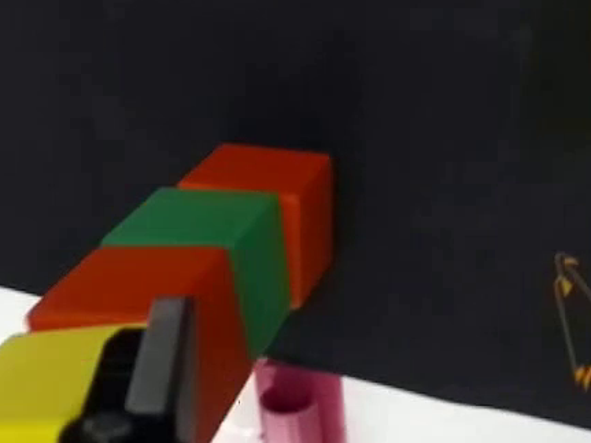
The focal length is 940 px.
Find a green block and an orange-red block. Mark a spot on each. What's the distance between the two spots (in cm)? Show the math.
Green block: pixel (189, 218), depth ≈ 32.8 cm
Orange-red block: pixel (287, 173), depth ≈ 36.9 cm
Offset in the image plane ≈ 3.9 cm
Depth offset = 36.9 − 32.8 = 4.1 cm
Total distance = √(offset in the image plane² + depth offset²) = √(3.9² + 4.1²) = 5.7 cm
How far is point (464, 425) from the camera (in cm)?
43.1
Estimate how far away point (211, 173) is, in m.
0.372
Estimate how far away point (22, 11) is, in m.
0.413
